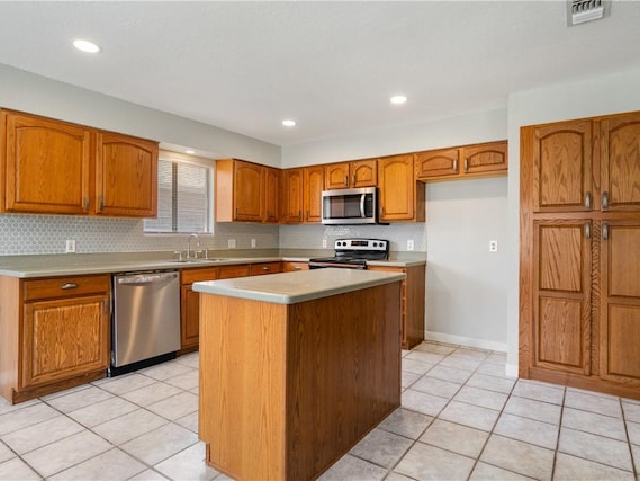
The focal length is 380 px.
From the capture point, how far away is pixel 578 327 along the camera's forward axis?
9.55ft

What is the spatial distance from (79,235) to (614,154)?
449 centimetres

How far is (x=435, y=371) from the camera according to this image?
3.34 m

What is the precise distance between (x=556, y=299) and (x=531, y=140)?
1337 mm

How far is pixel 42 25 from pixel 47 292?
1773mm

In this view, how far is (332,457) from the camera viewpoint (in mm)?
1941

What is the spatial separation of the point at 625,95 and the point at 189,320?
13.8ft

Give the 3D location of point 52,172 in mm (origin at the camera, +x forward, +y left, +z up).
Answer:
(3043, 2102, 531)

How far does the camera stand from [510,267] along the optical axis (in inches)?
126

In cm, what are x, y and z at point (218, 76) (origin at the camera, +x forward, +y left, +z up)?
(298, 79, 129)

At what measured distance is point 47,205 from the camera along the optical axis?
9.93 feet

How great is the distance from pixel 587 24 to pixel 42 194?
12.9 feet

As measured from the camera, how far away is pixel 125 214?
355 centimetres

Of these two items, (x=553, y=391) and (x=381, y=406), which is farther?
(x=553, y=391)

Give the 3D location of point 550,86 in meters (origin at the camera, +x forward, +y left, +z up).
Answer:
(3.01, -1.90, 1.27)

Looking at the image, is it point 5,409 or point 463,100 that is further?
point 463,100

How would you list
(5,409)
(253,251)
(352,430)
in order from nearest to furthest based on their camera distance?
1. (352,430)
2. (5,409)
3. (253,251)

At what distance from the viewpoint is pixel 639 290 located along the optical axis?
106 inches

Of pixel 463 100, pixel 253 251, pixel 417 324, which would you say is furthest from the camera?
pixel 253 251

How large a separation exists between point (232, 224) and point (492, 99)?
337cm

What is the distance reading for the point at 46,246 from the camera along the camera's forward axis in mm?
3251

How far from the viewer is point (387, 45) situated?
2448 millimetres

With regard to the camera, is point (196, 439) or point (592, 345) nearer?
point (196, 439)
